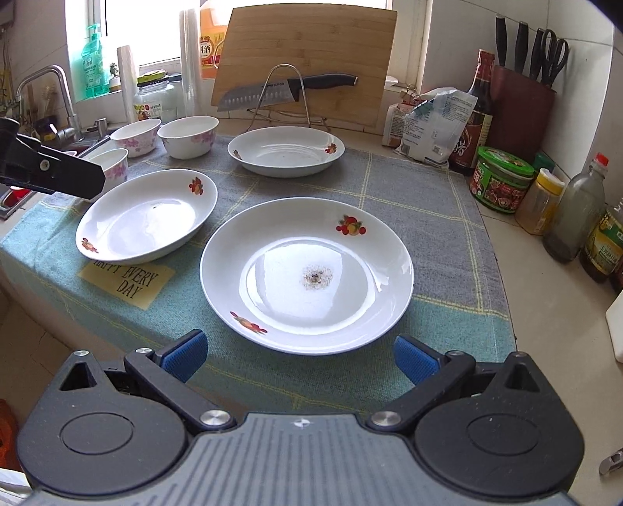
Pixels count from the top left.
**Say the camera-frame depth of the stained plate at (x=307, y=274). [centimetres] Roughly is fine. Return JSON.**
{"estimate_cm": 27}

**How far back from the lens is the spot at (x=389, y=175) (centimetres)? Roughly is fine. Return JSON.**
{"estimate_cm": 44}

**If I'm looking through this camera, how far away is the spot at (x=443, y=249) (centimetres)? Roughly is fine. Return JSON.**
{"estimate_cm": 31}

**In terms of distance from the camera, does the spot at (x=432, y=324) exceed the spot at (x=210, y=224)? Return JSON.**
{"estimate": false}

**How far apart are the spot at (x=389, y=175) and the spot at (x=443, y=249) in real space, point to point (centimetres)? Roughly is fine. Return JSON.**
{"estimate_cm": 18}

